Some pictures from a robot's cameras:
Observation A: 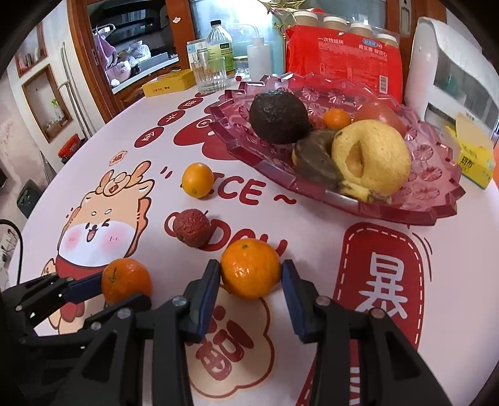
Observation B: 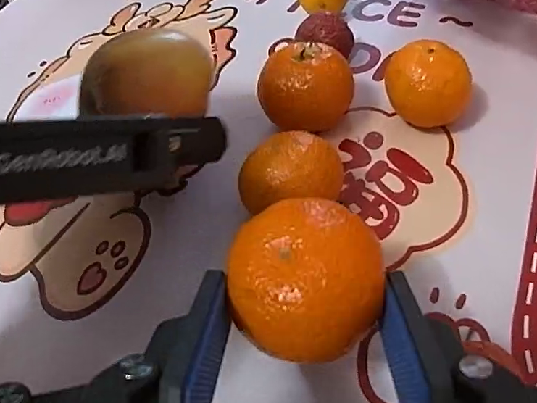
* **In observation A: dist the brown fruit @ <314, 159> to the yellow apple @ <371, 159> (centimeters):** 5
